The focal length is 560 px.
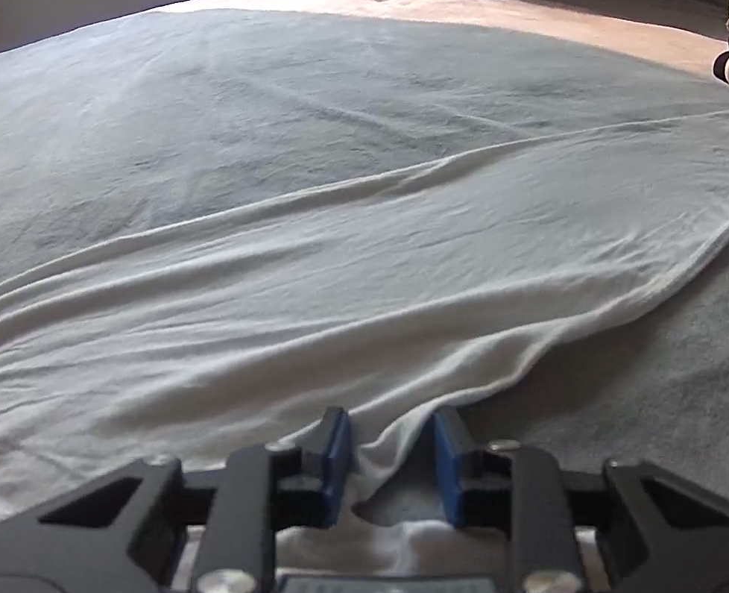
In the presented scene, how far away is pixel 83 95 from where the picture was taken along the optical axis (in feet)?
1.804

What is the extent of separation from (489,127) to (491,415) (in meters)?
0.245

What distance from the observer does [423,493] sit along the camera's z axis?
145 millimetres

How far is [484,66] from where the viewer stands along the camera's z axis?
481 mm

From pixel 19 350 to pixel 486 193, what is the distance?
0.238m

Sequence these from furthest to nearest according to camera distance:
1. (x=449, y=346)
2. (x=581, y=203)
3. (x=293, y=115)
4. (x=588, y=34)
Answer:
(x=588, y=34) → (x=293, y=115) → (x=581, y=203) → (x=449, y=346)

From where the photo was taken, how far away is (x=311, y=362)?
0.193 meters

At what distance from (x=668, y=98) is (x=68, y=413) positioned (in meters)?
0.476

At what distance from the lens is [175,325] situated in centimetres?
21.6

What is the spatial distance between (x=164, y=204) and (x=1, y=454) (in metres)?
0.175

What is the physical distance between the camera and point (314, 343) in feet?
0.650

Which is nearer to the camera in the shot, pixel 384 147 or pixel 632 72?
pixel 384 147

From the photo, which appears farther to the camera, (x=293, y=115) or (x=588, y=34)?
(x=588, y=34)

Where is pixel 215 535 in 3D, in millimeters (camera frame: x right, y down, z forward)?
(-21, 34, 73)

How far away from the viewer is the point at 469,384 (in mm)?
174

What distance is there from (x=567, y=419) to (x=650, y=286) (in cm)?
8.2

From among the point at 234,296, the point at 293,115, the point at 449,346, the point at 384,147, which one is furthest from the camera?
the point at 293,115

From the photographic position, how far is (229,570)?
2.52 inches

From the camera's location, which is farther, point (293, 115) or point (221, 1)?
point (221, 1)

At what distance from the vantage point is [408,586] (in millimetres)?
60

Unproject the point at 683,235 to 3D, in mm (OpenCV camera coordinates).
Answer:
(154, -29, 238)

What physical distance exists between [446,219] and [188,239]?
0.418 ft

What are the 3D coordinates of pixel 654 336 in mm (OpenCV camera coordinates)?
(108, 15, 188)
